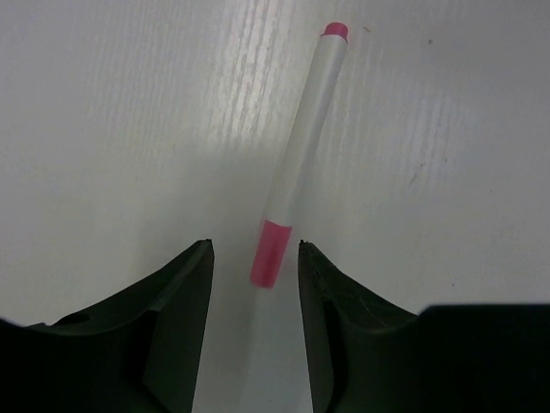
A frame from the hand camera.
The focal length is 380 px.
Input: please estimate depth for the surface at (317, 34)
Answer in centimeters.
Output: 17.1cm.
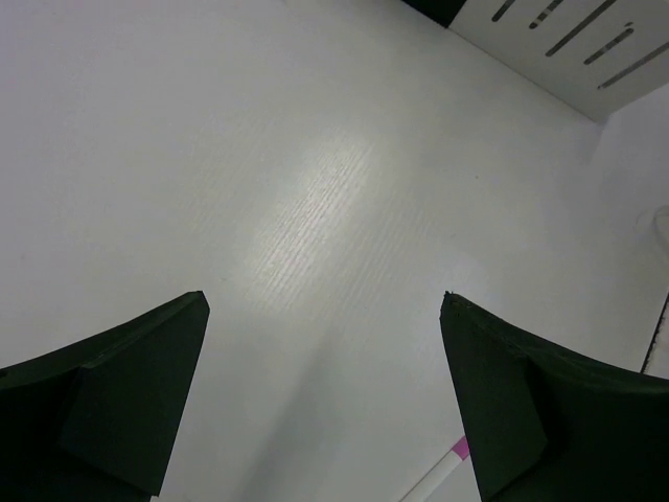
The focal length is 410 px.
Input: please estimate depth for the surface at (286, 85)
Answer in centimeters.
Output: 36.8cm.
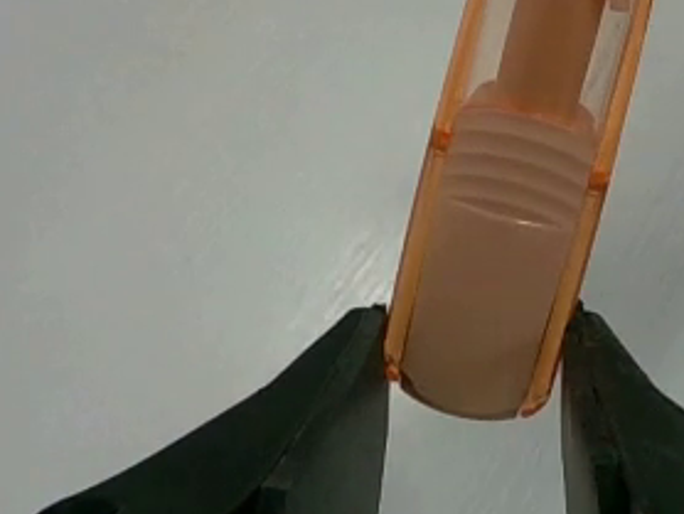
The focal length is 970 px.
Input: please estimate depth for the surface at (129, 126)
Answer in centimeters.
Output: 42.3cm.
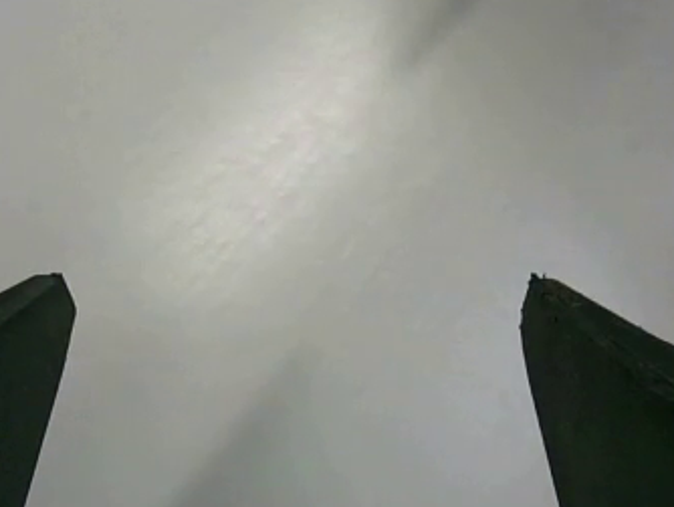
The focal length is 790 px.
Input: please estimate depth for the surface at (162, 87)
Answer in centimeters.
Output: 31.7cm.
